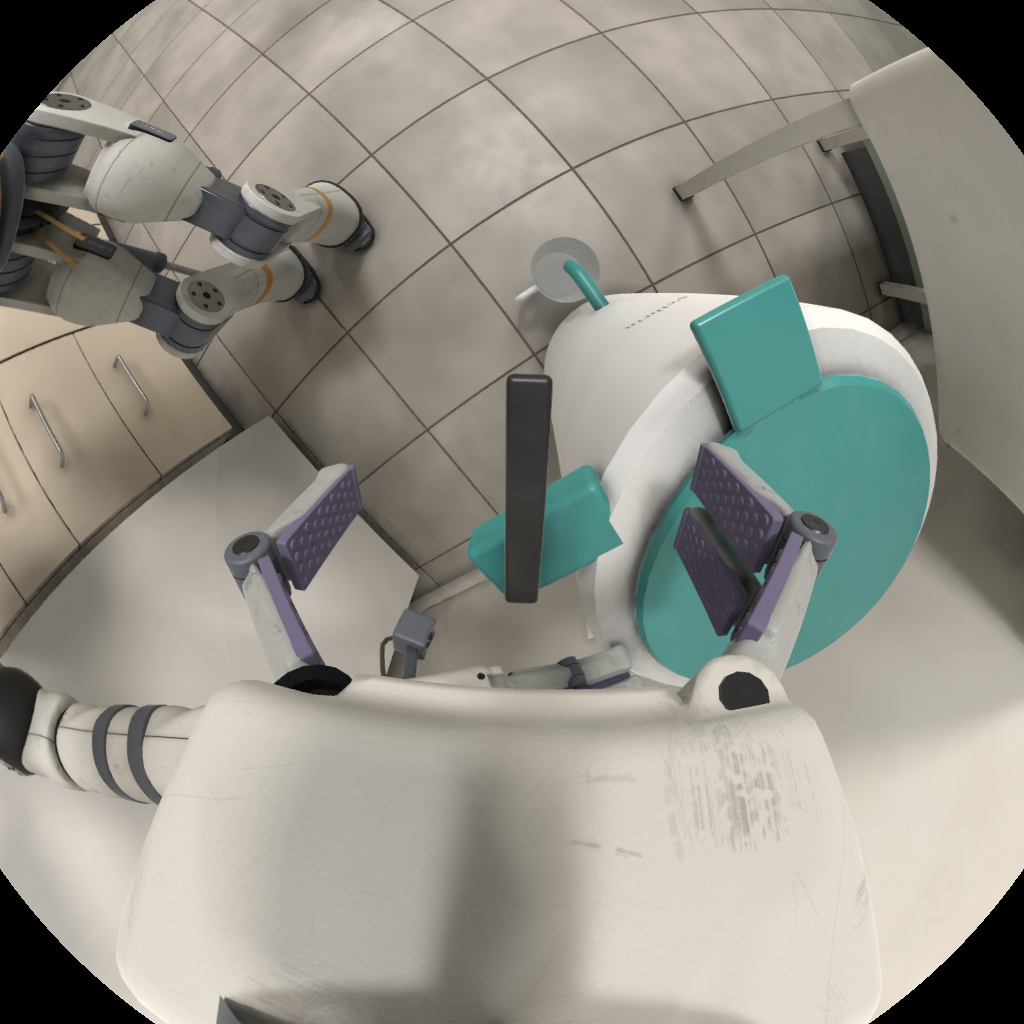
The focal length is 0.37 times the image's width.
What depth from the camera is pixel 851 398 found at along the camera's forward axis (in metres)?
0.14

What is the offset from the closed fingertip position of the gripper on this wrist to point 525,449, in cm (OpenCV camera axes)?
(0.2, -1.8, 2.0)

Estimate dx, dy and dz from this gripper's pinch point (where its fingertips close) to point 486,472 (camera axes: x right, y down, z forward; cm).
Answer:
(-6.5, -8.7, 77.1)

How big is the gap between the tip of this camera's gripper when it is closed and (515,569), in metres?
0.06

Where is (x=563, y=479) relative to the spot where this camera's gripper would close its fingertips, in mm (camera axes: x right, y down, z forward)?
(26, -11, 84)

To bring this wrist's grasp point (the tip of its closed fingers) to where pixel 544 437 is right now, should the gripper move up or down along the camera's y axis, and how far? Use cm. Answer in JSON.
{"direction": "up", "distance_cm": 2.2}

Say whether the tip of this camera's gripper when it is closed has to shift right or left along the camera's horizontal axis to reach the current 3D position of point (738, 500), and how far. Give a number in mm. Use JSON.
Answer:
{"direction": "right", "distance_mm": 59}

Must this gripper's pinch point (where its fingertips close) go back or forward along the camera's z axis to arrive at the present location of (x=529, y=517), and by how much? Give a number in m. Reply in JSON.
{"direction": "forward", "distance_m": 0.037}

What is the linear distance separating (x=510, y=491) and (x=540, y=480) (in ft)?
0.04

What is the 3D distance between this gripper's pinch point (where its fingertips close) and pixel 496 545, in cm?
8.9

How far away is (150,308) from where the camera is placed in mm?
269

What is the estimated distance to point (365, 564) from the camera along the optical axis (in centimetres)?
85.8

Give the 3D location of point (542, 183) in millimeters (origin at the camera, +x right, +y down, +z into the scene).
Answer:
(61, -653, 546)

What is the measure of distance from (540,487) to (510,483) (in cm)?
1.3

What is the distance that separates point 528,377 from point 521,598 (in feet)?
0.37

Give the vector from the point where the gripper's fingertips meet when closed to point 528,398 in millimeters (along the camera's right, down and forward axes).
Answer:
(2, -36, 8)

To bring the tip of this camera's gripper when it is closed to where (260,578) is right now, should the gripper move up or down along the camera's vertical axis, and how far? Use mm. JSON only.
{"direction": "down", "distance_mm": 23}

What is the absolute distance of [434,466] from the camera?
897 mm

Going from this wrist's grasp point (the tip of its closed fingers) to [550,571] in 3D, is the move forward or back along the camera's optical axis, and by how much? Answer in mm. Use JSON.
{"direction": "forward", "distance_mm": 92}

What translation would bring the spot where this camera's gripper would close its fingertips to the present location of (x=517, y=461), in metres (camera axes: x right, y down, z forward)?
(-0.002, -0.013, 0.023)
